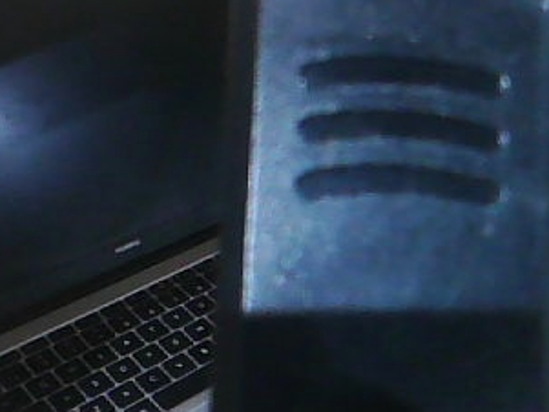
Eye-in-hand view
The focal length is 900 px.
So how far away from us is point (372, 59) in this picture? 88 mm
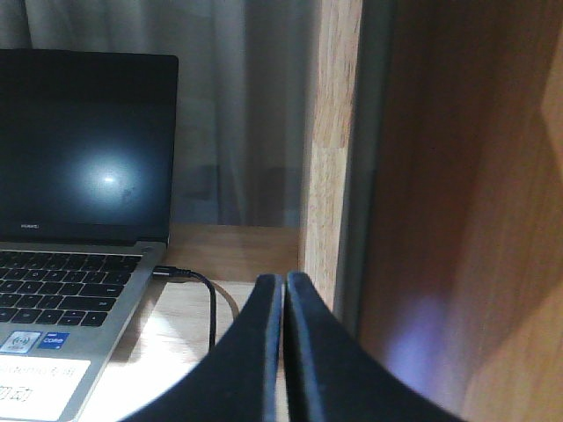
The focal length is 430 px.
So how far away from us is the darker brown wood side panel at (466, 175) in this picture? 380 mm
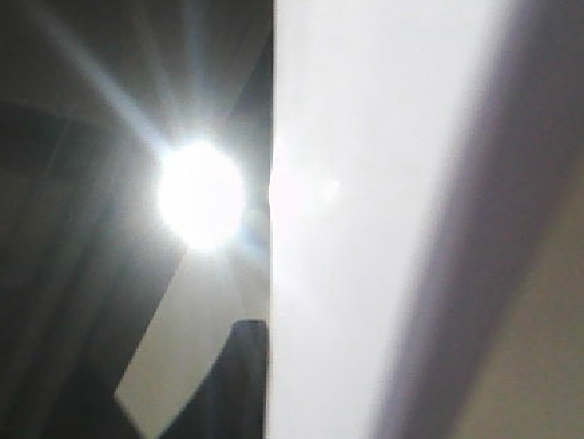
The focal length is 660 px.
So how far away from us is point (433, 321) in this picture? 54 mm
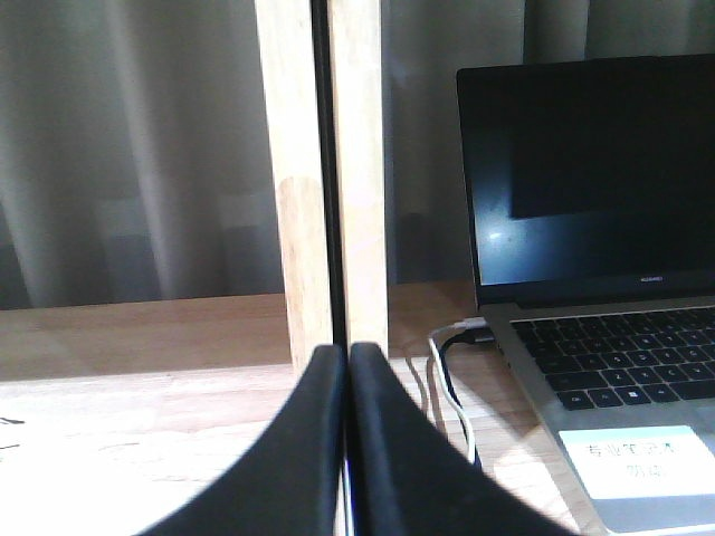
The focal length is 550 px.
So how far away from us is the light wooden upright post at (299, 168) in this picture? 210 mm
